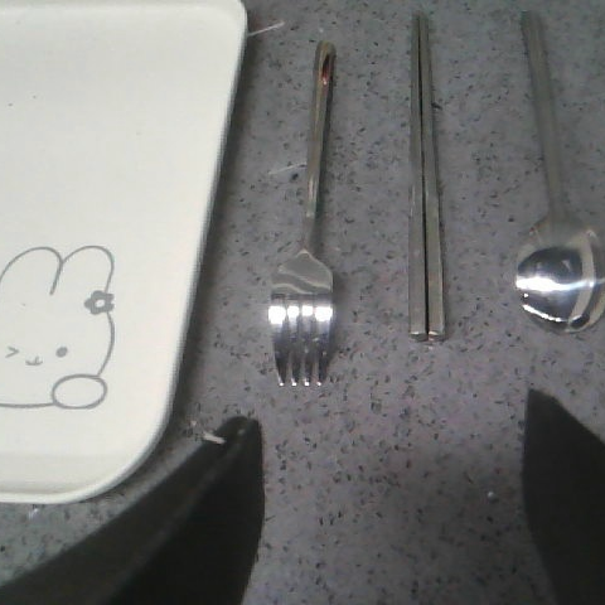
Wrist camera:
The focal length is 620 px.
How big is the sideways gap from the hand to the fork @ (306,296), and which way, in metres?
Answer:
0.035 m to the left
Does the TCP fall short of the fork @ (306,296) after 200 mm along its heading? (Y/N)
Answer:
N
